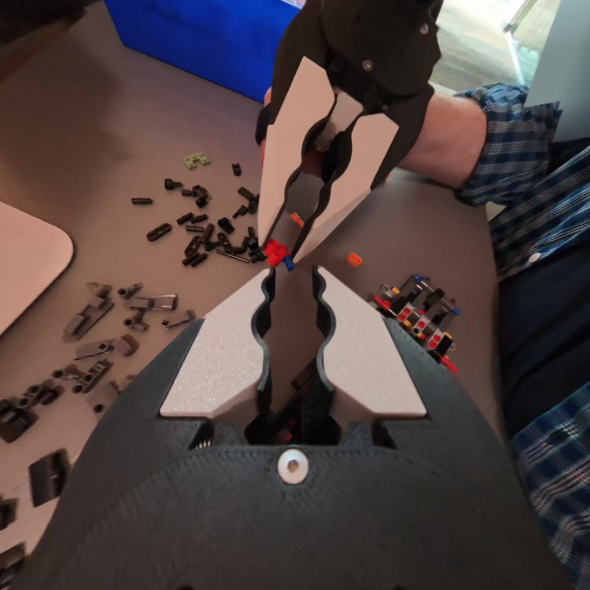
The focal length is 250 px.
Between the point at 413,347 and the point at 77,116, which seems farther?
the point at 77,116

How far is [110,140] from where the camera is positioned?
0.258 meters

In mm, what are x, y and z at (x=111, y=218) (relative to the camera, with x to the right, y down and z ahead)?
(-168, -70, 227)

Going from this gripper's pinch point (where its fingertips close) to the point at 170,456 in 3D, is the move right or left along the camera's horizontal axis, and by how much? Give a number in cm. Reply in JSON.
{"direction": "left", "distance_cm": 2.8}

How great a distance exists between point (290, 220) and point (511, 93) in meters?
0.271

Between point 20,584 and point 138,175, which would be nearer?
point 20,584

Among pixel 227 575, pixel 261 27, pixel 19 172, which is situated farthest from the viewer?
pixel 261 27

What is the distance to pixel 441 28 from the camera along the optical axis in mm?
2452

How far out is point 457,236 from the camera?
0.309m

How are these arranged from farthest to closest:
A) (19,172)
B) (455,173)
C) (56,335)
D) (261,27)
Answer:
1. (455,173)
2. (261,27)
3. (19,172)
4. (56,335)

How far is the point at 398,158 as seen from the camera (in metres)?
0.151

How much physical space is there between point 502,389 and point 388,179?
0.268 m

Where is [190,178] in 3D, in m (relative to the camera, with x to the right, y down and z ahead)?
(-0.110, -0.123, 0.261)

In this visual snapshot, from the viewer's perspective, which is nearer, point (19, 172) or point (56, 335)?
point (56, 335)

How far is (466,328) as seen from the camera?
0.259 meters

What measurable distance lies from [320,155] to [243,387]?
193 millimetres

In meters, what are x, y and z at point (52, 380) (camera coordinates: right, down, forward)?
(-0.169, 0.060, 0.173)

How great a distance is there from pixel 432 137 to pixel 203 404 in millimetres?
335

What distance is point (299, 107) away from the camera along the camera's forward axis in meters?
0.136

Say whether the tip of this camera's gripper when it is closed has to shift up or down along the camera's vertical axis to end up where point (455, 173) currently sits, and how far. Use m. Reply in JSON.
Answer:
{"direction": "up", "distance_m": 0.133}

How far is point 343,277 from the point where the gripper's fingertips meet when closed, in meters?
0.113

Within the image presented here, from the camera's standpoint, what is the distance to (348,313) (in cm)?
9.6

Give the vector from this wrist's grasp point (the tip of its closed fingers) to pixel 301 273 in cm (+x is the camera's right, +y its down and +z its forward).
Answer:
(0.6, -0.6, 9.4)

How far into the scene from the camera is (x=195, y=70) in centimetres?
31.7

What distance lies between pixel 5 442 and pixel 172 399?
0.184m

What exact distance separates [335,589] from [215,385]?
4.7cm

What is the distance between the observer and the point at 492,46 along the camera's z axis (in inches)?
100.31
